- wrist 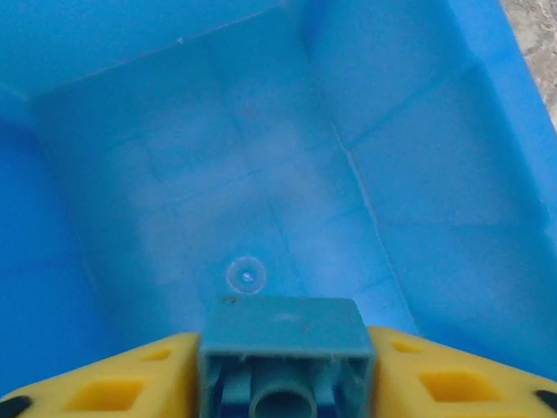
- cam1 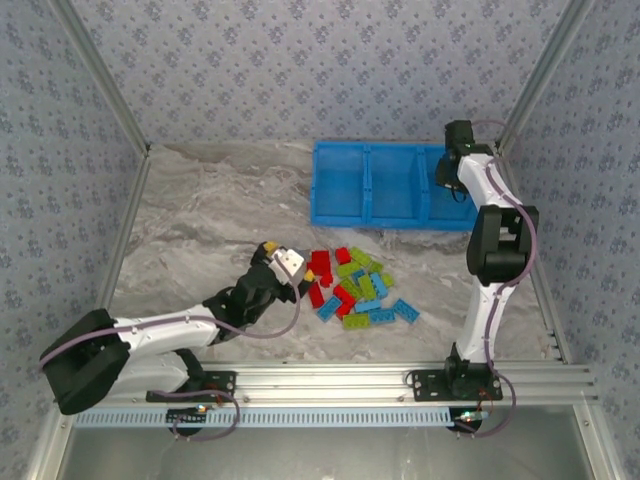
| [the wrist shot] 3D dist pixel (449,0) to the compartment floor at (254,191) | 11.8cm |
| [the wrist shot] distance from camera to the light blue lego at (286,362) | 7.9cm |
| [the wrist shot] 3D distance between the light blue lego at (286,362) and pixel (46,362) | 8.9cm |
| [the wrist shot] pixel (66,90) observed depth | 18.2cm |
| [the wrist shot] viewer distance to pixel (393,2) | 10.6cm |
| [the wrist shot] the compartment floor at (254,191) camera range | 18.8cm |
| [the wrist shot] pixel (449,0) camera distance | 8.6cm |
